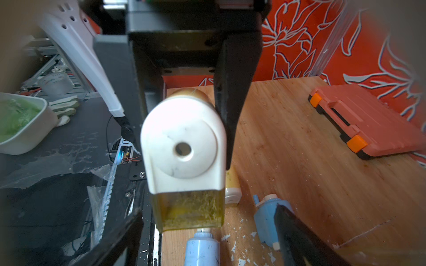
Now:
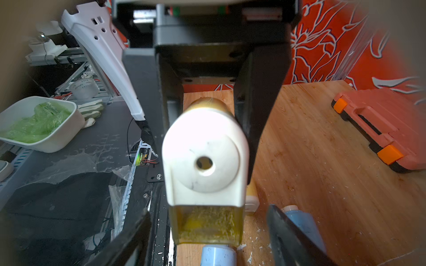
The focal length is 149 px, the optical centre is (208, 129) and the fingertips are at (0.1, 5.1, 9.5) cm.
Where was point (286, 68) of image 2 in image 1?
[257, 56]
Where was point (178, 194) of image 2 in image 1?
[159, 181]
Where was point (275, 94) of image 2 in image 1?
[249, 81]
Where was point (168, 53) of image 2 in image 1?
[143, 41]
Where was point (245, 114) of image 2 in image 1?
[222, 102]
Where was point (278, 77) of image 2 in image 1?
[251, 65]
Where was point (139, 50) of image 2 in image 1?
[111, 37]
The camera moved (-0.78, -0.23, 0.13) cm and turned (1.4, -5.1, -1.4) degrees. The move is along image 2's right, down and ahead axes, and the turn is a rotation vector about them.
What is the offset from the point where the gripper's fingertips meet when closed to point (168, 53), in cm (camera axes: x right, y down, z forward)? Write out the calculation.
Same point in image 1: (143, 41)
Lens distortion: small
With the camera's turn undone = (143, 41) rotated by (-1.4, 5.1, 1.4) degrees = (161, 47)
Parallax in x = 161 - 168 = -7 px, too small to triangulate
Estimated depth ≈ 8.0 cm
Right of the camera ≈ -2.1 cm
Down from the camera ≈ -3.8 cm
From the fingertips = (right, down, depth) - fingertips = (-2.1, -3.8, 8.0) - (0.1, 5.1, 9.5) = (-2.2, -8.9, -1.5) cm
Between the fingers? no
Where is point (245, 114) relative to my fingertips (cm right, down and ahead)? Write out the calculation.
Same point in image 1: (222, 102)
Lens distortion: small
With the camera's turn undone = (222, 102) rotated by (-1.4, 5.1, 1.4) degrees = (236, 106)
Parallax in x = 236 - 245 = -9 px, too small to triangulate
Estimated depth ≈ 8.8 cm
Right of the camera = (x - centre x) · depth / focal length = (245 - 208) · 8.8 / 149 = 2.2 cm
Down from the camera = (y - centre y) · depth / focal length = (114 - 129) · 8.8 / 149 = -0.9 cm
From the fingertips = (right, down, depth) - fingertips = (2.2, -0.9, 8.8) - (0.1, 5.1, 9.5) = (2.1, -6.0, -0.7) cm
Between the fingers? no
